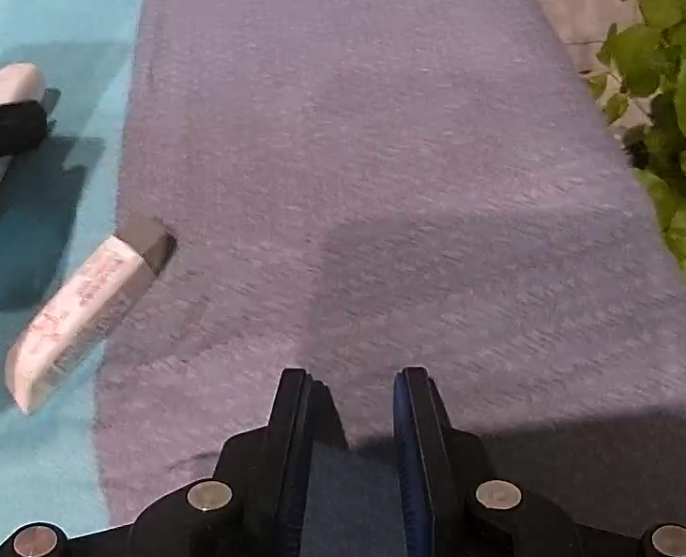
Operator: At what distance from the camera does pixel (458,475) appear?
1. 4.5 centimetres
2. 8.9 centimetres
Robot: 2
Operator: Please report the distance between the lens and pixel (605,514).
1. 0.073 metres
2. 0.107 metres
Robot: 2
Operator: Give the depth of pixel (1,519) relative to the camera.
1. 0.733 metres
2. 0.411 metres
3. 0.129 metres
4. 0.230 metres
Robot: 3
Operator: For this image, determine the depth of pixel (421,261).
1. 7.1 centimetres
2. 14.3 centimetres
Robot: 2
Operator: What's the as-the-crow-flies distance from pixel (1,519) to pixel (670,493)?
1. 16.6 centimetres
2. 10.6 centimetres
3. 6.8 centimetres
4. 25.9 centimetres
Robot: 1
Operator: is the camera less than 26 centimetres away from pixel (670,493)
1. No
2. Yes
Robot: 2
